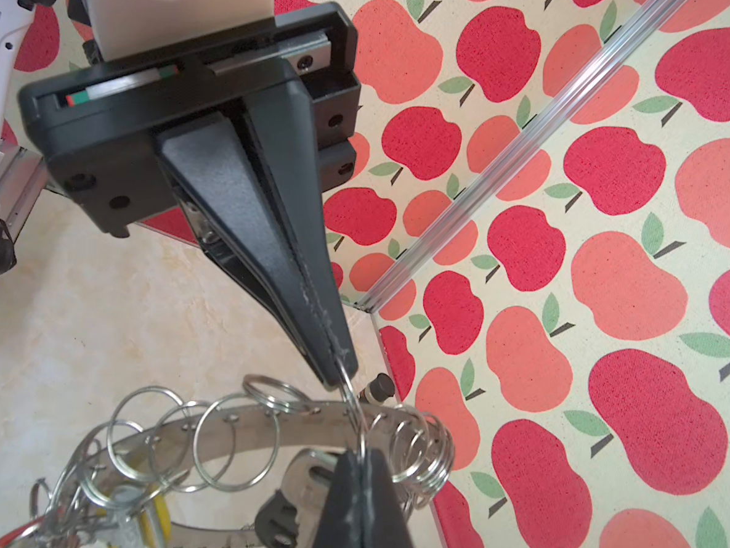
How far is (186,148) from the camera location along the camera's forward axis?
10.8 cm

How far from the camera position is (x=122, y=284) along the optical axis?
24.60 inches

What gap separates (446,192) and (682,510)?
24.87 inches

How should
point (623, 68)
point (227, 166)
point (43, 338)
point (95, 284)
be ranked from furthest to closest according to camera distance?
point (623, 68)
point (95, 284)
point (43, 338)
point (227, 166)

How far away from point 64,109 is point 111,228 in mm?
47

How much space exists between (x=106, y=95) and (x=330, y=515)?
112mm

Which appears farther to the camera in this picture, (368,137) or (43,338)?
(368,137)

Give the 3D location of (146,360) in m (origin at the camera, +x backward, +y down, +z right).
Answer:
(-0.579, 0.109, -0.302)

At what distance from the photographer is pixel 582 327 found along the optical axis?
2.360ft

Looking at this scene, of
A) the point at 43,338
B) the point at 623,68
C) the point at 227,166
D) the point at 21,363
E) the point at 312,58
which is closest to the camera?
the point at 227,166

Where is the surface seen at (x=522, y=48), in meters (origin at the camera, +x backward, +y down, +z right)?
(-0.741, -0.395, 0.292)

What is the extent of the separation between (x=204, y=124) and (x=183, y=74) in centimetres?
1.8

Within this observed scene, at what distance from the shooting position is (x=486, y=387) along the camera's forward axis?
32.13 inches

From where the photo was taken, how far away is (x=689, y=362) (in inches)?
23.76

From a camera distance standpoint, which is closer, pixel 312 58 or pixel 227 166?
pixel 227 166

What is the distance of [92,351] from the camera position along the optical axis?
53.7cm

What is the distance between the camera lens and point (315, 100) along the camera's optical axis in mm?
142

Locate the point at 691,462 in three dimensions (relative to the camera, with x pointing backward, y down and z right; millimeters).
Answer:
(-575, 230, 432)

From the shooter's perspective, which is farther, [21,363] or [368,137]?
[368,137]

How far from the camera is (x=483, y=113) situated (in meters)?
0.818

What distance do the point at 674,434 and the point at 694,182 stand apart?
0.360 m

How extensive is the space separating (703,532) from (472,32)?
751 millimetres

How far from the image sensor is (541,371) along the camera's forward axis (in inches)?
29.49
